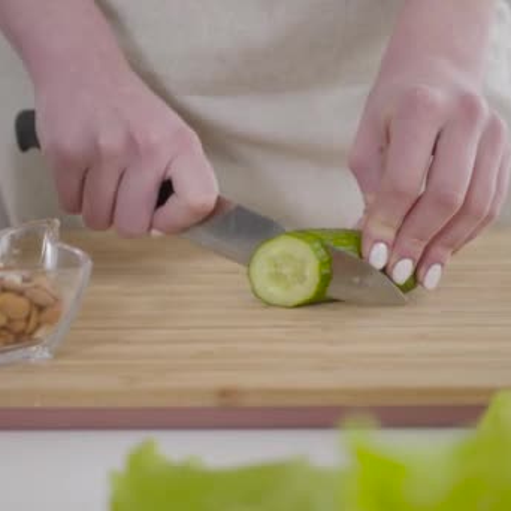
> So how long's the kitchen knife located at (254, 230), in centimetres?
Approximately 29.9 centimeters
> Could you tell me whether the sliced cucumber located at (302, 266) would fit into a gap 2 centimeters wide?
No
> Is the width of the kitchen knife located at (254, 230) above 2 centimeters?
Yes
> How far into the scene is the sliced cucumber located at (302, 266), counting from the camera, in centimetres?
Approximately 96.6 centimeters
